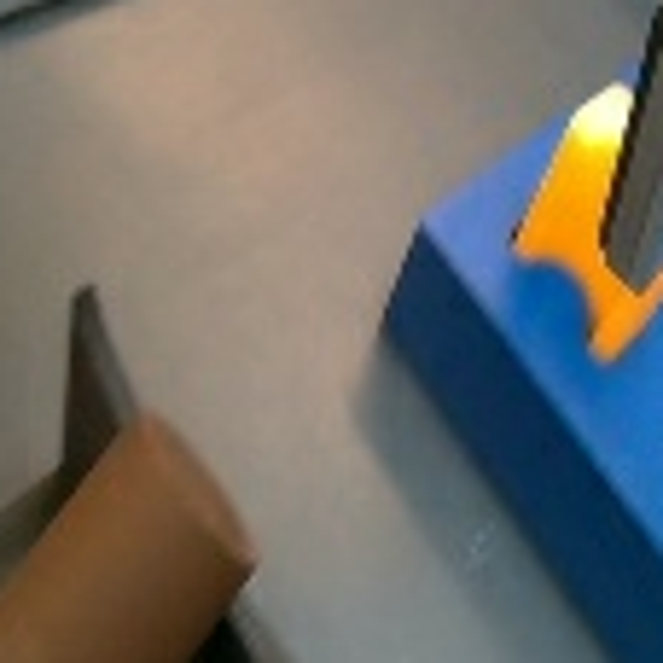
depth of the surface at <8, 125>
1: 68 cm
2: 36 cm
2: 36 cm

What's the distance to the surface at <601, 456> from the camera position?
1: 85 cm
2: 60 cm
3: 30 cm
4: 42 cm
3: 30 cm

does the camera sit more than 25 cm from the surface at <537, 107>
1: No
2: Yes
2: Yes

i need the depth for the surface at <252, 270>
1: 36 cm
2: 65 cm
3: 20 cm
1: 36 cm

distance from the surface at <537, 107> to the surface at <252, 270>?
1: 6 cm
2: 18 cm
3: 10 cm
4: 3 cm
2: 18 cm

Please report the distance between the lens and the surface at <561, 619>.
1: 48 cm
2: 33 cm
2: 33 cm

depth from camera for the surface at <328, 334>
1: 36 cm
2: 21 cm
1: 36 cm

